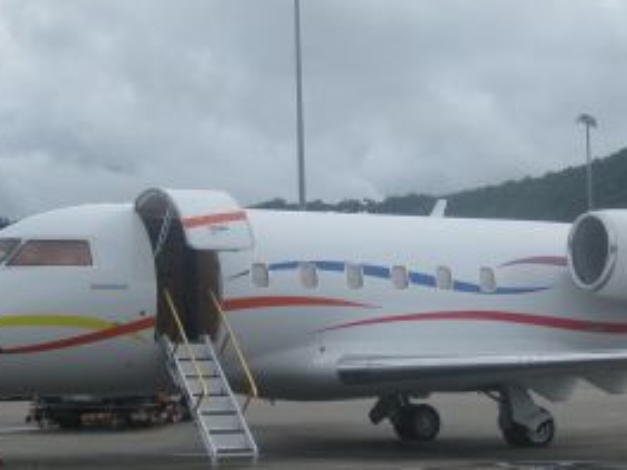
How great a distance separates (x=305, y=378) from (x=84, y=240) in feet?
12.1

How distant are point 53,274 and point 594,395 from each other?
25.8 meters

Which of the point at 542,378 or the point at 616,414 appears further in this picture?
the point at 616,414

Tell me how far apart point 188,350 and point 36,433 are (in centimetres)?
1006

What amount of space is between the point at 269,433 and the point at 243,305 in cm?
645

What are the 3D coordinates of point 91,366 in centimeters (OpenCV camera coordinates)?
(-298, 178, 1932)

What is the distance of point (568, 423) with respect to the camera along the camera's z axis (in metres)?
27.6

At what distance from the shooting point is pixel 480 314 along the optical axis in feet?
72.2

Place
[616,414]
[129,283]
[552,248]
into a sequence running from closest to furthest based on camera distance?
[129,283], [552,248], [616,414]

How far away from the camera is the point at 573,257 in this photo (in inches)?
897

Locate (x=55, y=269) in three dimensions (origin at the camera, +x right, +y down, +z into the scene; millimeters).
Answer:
(-3413, 463, 19136)

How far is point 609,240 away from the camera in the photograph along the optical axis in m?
22.0

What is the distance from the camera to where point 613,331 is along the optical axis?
2317 cm

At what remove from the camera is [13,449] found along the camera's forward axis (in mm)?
23167

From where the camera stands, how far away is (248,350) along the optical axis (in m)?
20.2

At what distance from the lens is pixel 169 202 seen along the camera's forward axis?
1989 centimetres

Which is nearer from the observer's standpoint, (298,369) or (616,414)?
(298,369)

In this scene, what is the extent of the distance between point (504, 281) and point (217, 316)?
497 cm

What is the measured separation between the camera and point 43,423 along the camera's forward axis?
100 feet

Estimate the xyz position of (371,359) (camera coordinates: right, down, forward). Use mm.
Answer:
(854, 1827, 20675)

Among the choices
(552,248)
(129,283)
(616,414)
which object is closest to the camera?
(129,283)

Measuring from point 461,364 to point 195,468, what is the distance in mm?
4069
